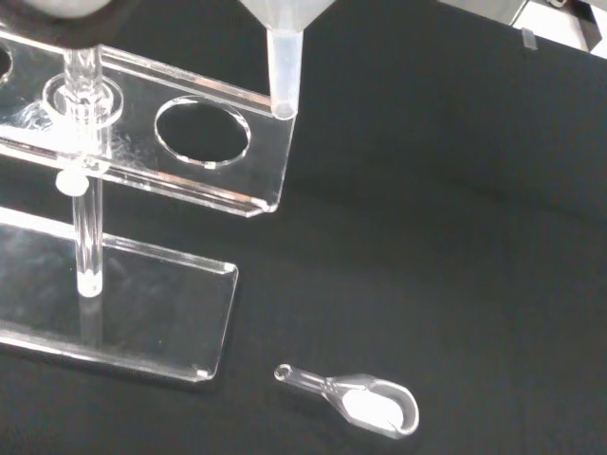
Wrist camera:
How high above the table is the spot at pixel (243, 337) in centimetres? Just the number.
0.0

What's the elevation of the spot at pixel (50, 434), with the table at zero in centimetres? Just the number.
0.0

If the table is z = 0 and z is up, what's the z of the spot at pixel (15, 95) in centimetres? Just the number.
18.5

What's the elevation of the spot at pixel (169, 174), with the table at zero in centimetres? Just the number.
18.4

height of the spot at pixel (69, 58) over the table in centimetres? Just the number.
20.3

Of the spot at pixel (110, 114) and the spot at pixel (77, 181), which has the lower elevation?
spot at pixel (77, 181)

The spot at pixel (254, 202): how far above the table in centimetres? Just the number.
18.5

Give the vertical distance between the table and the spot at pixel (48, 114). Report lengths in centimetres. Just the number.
18.4

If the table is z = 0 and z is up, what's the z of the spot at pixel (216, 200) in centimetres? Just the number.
18.1

